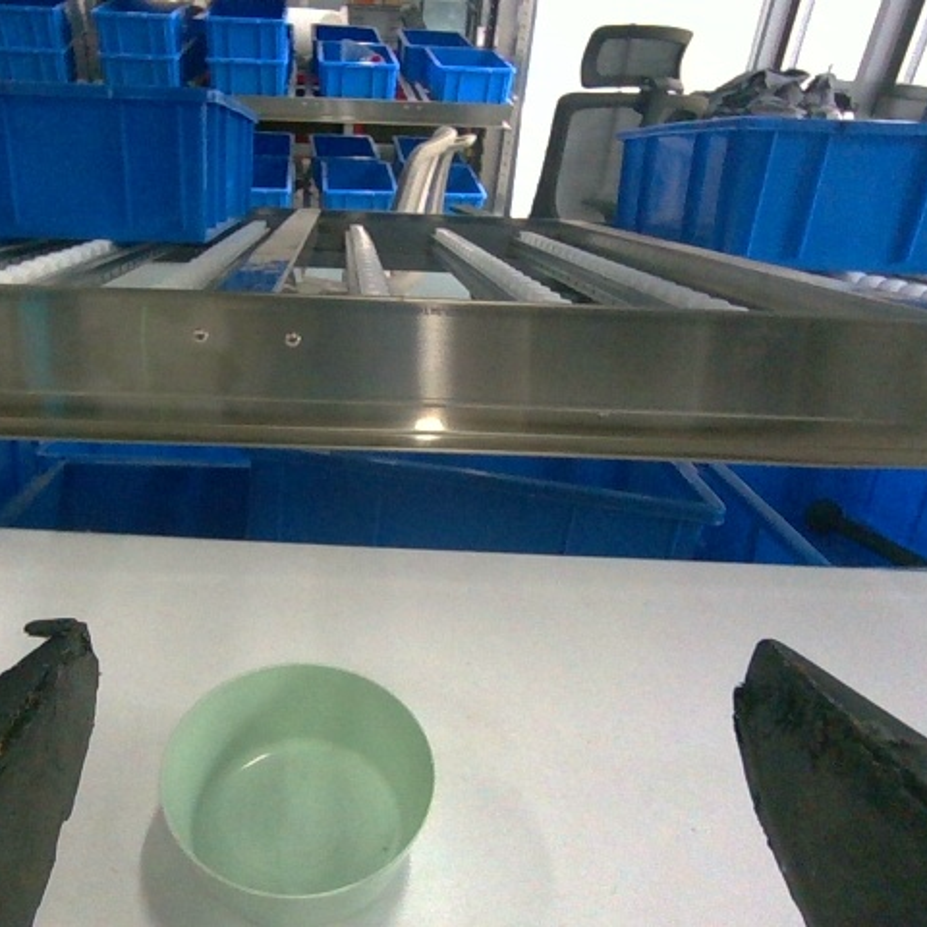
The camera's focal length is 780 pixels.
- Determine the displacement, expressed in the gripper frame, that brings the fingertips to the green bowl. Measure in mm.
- 38 mm to the left / 248 mm down / 164 mm forward
